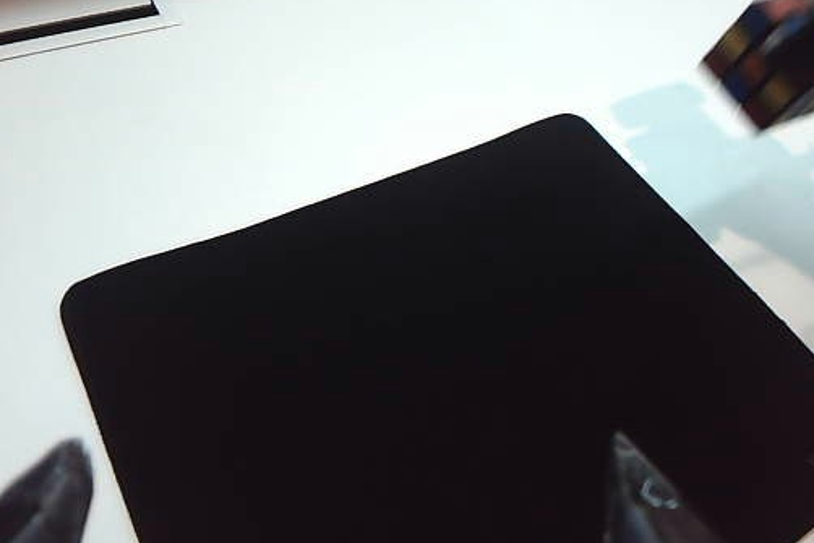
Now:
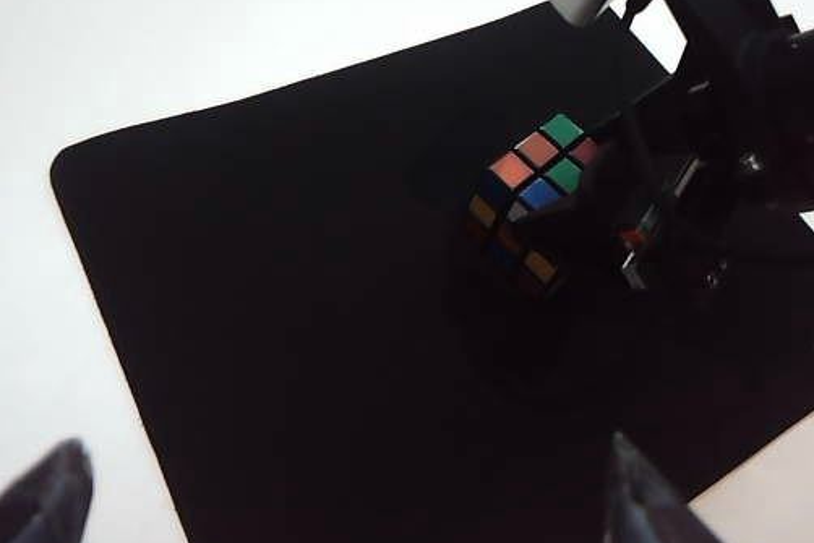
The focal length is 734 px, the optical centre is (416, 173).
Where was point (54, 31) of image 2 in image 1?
[68, 169]
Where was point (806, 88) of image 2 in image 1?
moved
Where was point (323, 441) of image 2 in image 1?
out of view
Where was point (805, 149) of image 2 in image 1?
moved
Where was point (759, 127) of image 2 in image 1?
moved
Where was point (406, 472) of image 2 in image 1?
out of view
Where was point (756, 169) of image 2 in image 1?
moved
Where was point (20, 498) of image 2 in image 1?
on the gripper
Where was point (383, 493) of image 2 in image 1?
out of view
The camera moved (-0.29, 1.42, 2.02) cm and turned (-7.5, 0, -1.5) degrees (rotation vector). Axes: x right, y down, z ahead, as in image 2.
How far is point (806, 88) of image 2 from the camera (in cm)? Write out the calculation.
Same point in image 1: it moved, so can't triangulate
Depth ≈ 23.8 cm
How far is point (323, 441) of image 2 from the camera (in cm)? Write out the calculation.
Same point in image 1: out of view, so can't triangulate
Depth ≈ 31.6 cm
